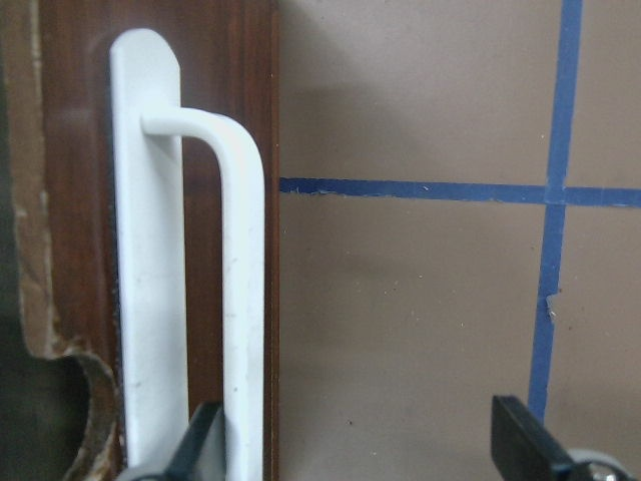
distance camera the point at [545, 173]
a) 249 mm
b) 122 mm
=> a
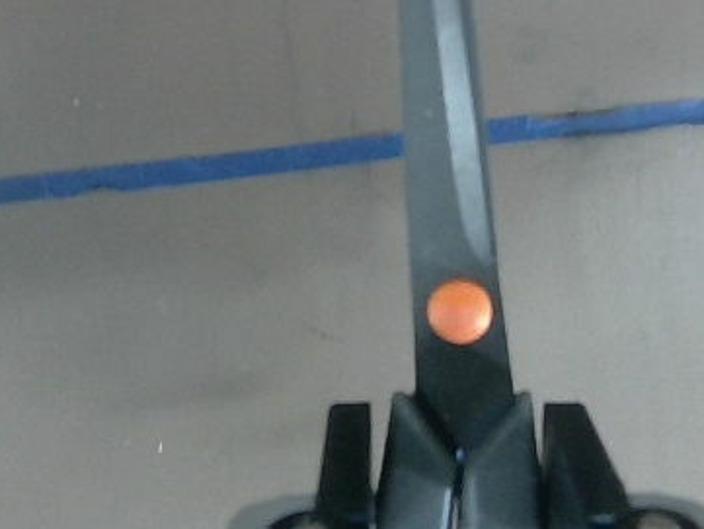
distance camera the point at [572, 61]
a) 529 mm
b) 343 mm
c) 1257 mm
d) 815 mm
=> b
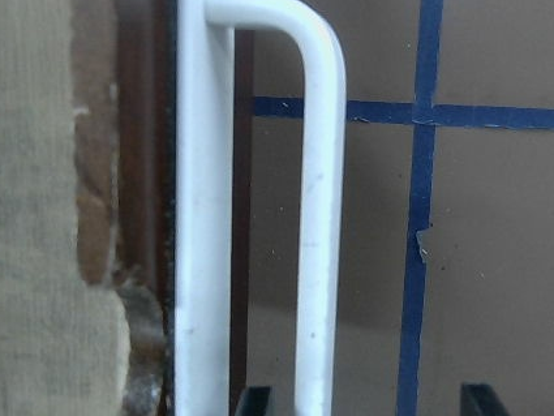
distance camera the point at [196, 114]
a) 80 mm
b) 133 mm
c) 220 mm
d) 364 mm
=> b
